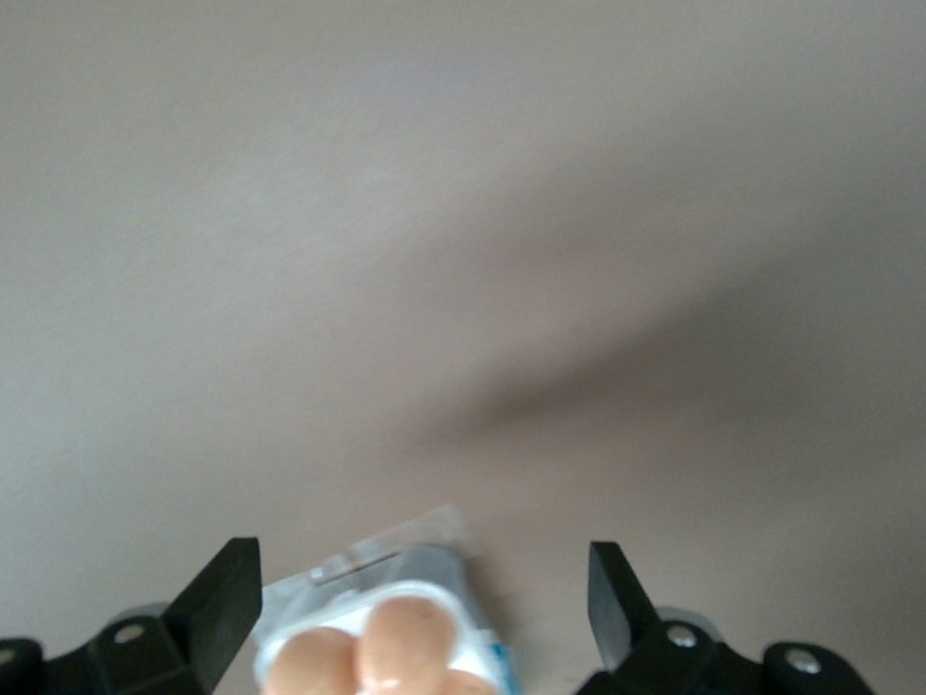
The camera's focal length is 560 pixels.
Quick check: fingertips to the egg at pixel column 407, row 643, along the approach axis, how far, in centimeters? 7.2 cm
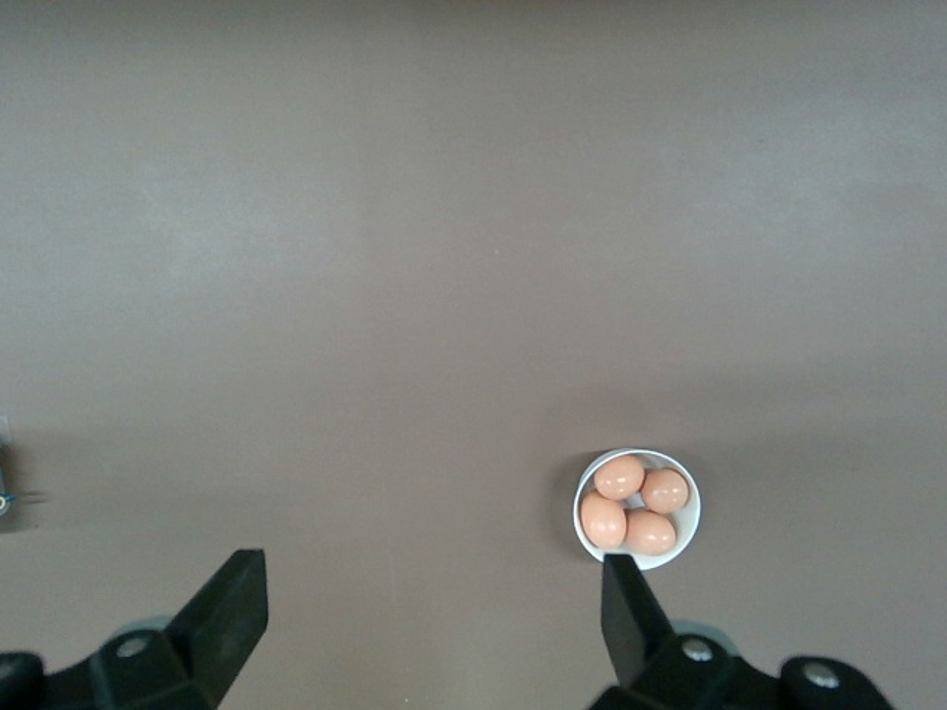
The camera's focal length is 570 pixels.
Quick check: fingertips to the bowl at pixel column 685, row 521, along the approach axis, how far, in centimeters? 35.0 cm
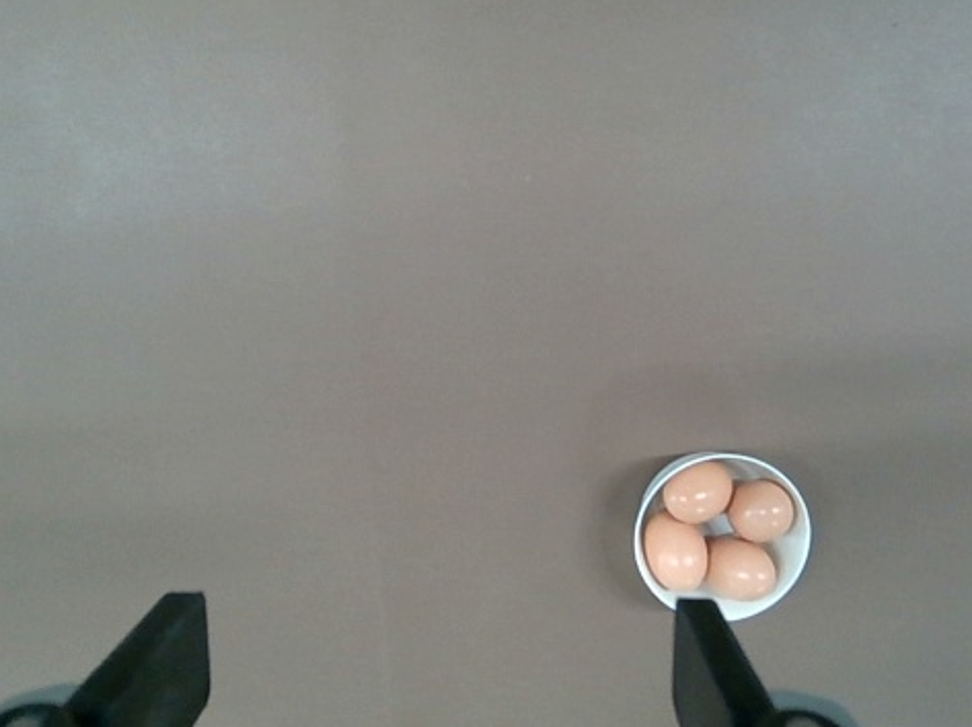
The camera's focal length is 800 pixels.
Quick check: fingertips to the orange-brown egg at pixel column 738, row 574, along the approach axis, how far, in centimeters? 33.3 cm
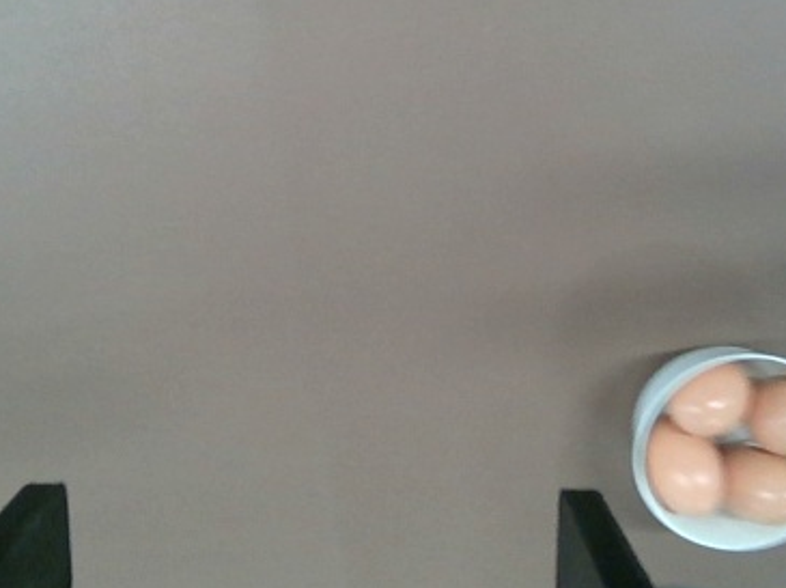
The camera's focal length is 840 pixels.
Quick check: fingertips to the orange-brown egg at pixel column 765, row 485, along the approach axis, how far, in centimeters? 27.1 cm
